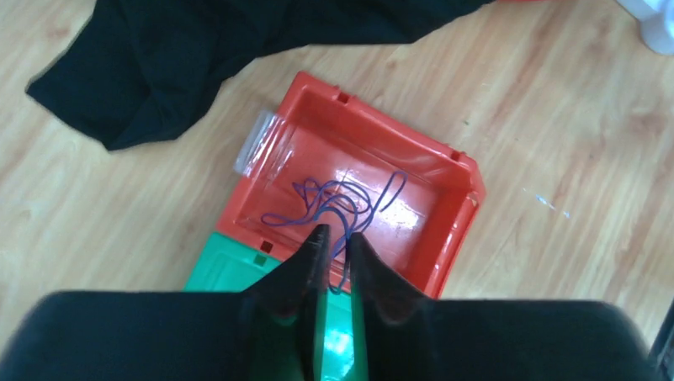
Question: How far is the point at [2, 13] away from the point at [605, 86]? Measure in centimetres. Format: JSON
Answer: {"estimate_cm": 54.7}

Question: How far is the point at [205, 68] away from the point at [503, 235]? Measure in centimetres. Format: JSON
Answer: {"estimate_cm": 29.4}

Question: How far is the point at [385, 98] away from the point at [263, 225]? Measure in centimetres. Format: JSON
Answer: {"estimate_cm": 15.7}

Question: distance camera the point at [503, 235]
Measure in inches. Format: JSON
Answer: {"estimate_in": 13.4}

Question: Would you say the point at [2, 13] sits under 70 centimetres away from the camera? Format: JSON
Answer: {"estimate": true}

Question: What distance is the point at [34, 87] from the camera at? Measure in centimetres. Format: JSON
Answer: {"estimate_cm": 28.0}

